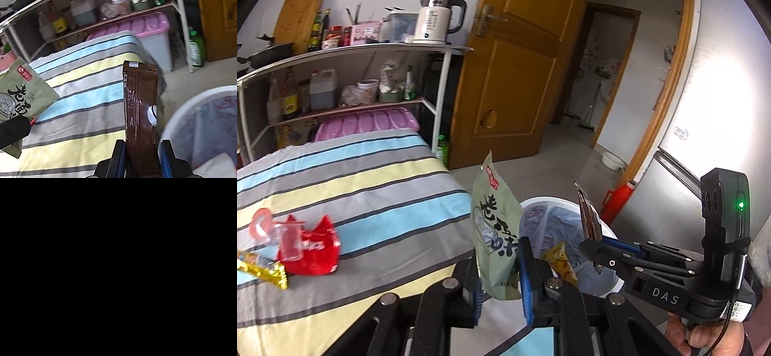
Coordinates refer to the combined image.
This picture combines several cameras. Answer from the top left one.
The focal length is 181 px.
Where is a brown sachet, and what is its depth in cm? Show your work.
Pixel: (142, 115)
Opposite edges: (125, 128), (157, 126)
Span in the image = sqrt((157 - 125)^2 + (128 - 126)^2) = 32 px
True span ≈ 2.0 cm
Distance = focal length * true span / span in the image = 181 * 2.0 / 32 = 11.3 cm
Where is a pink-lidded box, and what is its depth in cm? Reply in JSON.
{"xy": [142, 33], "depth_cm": 95.6}
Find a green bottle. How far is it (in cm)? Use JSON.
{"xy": [195, 50], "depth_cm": 104.1}
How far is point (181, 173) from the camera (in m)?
0.09
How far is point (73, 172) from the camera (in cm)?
19.5
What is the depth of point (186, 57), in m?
1.19
